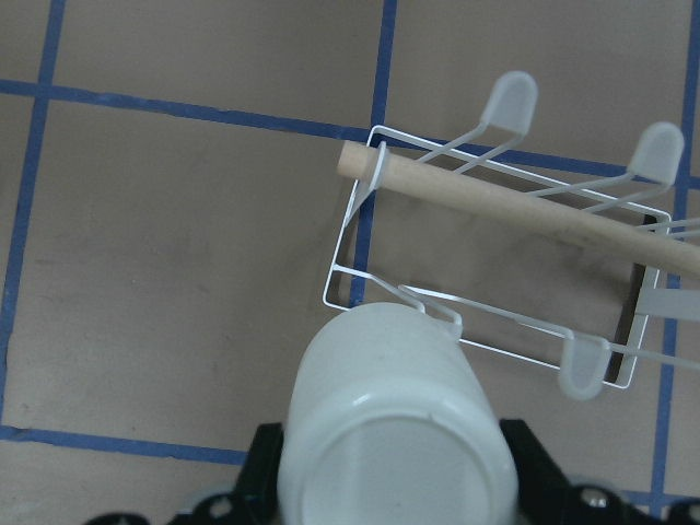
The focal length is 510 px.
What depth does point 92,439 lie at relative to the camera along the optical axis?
34.8 cm

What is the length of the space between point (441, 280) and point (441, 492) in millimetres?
245

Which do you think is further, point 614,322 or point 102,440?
point 614,322

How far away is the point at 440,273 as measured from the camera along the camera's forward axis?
366 millimetres

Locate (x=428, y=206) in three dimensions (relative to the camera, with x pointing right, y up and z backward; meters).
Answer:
(0.052, 0.039, -0.367)

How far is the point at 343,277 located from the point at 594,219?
0.195 meters

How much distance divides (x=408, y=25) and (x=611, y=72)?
0.158 meters

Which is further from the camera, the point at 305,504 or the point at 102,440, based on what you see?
the point at 102,440

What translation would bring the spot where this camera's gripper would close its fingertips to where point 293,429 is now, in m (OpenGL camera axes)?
(-0.027, 0.015, 0.026)

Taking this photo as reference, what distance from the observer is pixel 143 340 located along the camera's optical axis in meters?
0.352

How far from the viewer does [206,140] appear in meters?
0.360

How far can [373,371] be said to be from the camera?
13.4 centimetres

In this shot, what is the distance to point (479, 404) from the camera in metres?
0.135

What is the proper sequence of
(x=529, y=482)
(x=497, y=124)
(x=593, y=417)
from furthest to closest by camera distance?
(x=593, y=417) → (x=497, y=124) → (x=529, y=482)

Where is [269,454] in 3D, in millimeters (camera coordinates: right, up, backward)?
(-23, -52, -134)

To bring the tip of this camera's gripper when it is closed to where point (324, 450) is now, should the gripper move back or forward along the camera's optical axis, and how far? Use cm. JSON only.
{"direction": "back", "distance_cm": 3.4}

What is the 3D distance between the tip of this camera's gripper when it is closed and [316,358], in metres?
0.037

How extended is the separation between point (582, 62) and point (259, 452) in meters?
0.371

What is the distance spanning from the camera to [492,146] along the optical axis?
1.227 ft

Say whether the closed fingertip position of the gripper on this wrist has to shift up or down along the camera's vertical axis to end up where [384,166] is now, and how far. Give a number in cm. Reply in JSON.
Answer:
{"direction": "up", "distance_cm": 9.5}

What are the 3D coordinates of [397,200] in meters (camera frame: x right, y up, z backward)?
(0.030, 0.042, -0.366)

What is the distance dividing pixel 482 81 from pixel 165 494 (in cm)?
37.2

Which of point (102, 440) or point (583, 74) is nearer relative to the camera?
point (102, 440)

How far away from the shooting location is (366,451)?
126 mm

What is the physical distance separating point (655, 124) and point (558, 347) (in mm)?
185

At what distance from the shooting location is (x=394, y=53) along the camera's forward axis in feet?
1.216

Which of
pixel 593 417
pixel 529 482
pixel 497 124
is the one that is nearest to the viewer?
pixel 529 482
